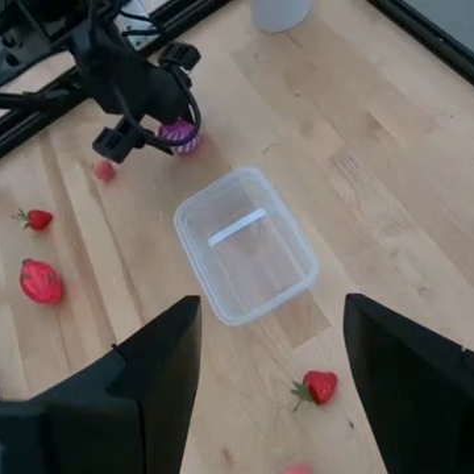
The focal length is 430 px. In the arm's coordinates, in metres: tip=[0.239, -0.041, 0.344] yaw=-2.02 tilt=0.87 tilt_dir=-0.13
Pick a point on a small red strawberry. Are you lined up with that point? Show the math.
Small red strawberry: at (315, 390)
Where the gripper would land if it went straight down: (369, 411)
Error right in the image ≈ -0.047 m
Error up in the image ≈ 0.019 m
Image right, in the arm's axes = (cos(yaw), sin(yaw)) = (cos(-2.02), sin(-2.02)) = (-0.434, -0.901)
Image up, in the arm's axes = (-sin(yaw), cos(yaw)) = (0.901, -0.434)
Move = error right × image right + error up × image up = -0.047 × (-0.434, -0.901) + 0.019 × (0.901, -0.434) = (0.038, 0.034) m
Goal = tip + move = (0.239, -0.041) + (0.038, 0.034) = (0.277, -0.007) m
Distance to move = √(0.038² + 0.034²) = 0.051 m
Lined up (within 0.02 m)? 0.051 ≥ 0.02, so no
